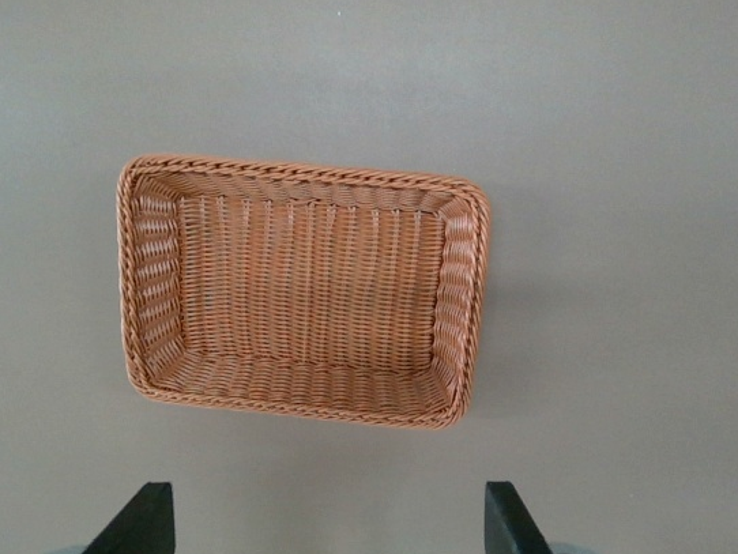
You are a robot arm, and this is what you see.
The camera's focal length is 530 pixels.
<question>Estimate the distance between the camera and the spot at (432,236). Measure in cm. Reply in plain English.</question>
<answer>Looking through the camera, the spot at (432,236) is about 53.4 centimeters away.</answer>
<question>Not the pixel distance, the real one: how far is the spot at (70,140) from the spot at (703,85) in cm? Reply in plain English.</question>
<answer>As the crow flies, the spot at (70,140) to the spot at (703,85) is 61.6 centimeters.</answer>
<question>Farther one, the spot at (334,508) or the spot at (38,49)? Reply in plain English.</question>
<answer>Comparing how far the spot at (334,508) and the spot at (38,49) are from the camera, the farther is the spot at (334,508).</answer>
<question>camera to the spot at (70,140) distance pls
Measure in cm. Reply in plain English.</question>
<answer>The camera sees the spot at (70,140) at a depth of 53.4 centimeters.</answer>
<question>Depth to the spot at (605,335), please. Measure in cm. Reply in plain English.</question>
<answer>The camera sees the spot at (605,335) at a depth of 55.1 centimeters.</answer>
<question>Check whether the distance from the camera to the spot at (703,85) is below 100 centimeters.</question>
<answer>Yes</answer>
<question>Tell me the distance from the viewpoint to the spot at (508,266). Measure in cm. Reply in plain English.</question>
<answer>The range from the camera to the spot at (508,266) is 54.0 centimeters.</answer>
